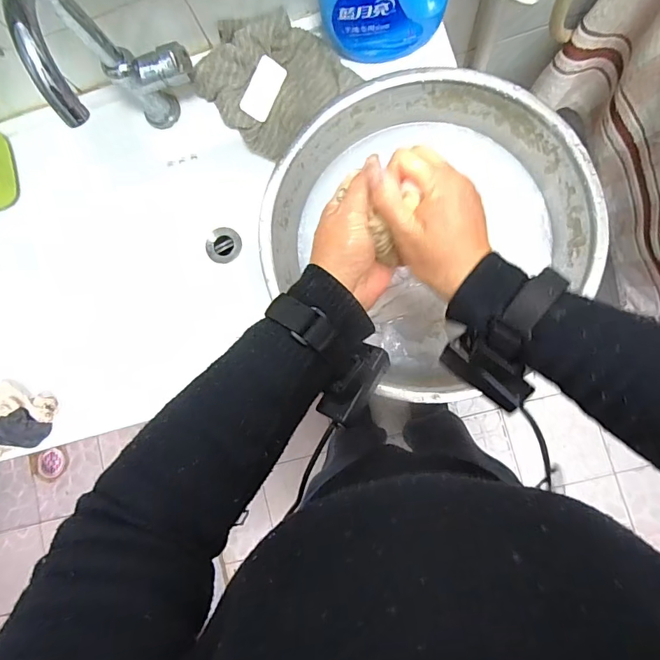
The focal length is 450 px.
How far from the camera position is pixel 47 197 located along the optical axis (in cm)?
66.0

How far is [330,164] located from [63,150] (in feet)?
1.32

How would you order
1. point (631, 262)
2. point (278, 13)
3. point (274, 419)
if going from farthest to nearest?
point (631, 262), point (278, 13), point (274, 419)

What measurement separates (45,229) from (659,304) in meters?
0.96

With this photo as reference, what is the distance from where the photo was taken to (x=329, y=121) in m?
0.50

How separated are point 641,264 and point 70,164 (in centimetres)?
91.0

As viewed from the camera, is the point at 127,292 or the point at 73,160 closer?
the point at 73,160

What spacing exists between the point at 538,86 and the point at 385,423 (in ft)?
3.07

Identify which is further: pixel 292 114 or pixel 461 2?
pixel 461 2

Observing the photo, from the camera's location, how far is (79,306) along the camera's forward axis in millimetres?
707

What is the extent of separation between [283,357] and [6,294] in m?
0.58

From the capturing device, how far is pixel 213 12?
55.7 cm

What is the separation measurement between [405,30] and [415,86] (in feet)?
0.34

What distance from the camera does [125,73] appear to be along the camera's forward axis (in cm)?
51.8

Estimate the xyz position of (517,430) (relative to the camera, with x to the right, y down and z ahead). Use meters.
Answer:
(0.539, 0.286, 1.285)

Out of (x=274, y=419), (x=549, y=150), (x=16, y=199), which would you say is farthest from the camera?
(x=16, y=199)

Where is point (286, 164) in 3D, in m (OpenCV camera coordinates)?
(-0.049, -0.191, 0.507)

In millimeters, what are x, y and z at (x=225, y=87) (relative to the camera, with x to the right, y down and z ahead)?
(-141, -327, 591)

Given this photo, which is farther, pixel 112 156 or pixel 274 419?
pixel 112 156

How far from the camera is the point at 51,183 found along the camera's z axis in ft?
2.15

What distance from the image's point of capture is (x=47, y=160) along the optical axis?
64.4 centimetres

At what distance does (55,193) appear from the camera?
0.66 m

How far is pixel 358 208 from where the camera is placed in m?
0.34
